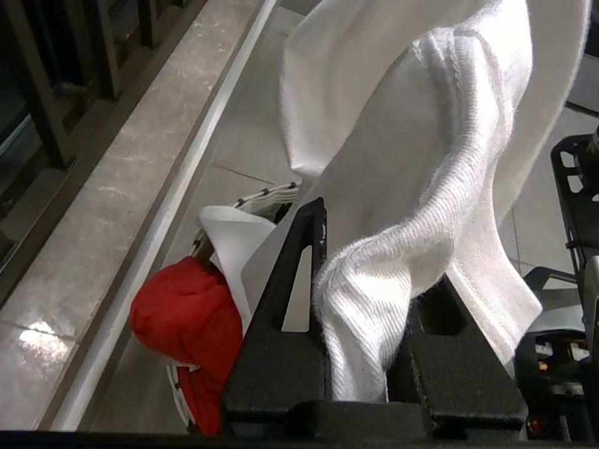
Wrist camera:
The camera is separated from the red cloth at x=183, y=312 by 15.2 inches.
The scene depth at the surface at x=94, y=43 is 19.0 inches.
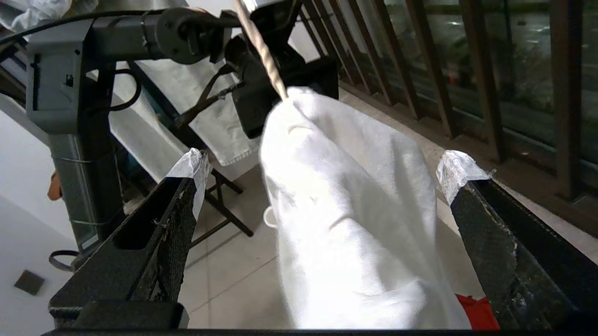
The camera is separated from the surface at x=180, y=150 by 34.5 inches.
The scene depth at the surface at x=170, y=103 is 33.0 inches.
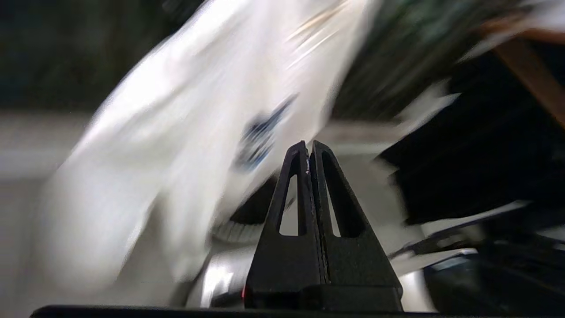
The camera is separated from the surface at x=504, y=193 by 30.9 inches.
The scene depth at the surface at x=352, y=178 is 67.9 inches.
